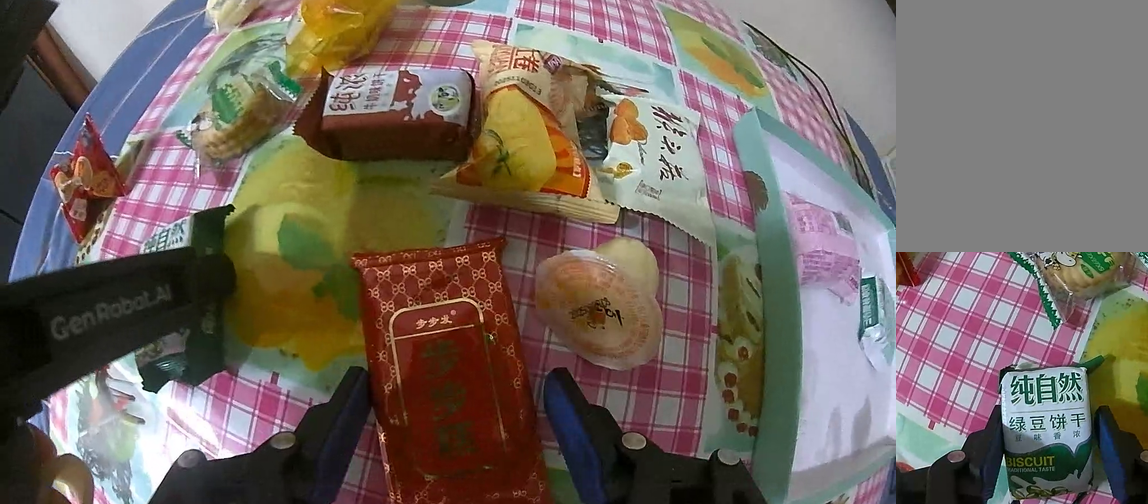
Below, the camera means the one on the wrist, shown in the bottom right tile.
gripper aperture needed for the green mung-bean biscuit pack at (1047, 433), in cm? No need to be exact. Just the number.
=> 4
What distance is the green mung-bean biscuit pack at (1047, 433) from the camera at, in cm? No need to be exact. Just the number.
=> 10
